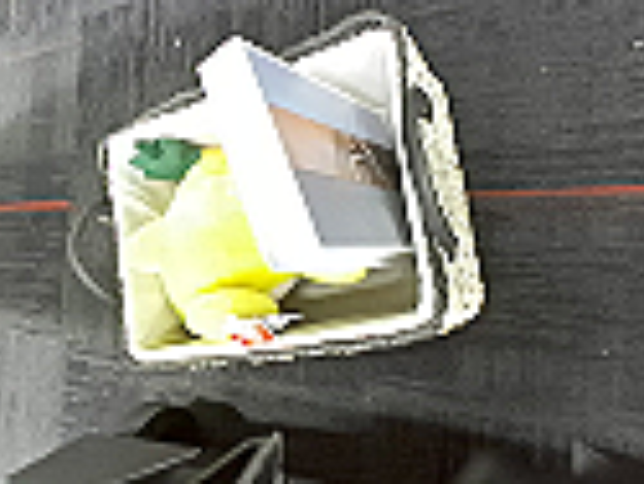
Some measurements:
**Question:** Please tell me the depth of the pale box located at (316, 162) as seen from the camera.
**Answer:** 13.4 inches

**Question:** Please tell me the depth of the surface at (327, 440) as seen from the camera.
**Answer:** 22.9 inches

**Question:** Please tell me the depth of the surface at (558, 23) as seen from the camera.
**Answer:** 18.8 inches

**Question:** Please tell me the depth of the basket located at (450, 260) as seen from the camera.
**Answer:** 15.2 inches

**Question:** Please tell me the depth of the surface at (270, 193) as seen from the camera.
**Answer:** 12.0 inches

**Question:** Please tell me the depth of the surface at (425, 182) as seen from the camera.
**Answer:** 13.4 inches

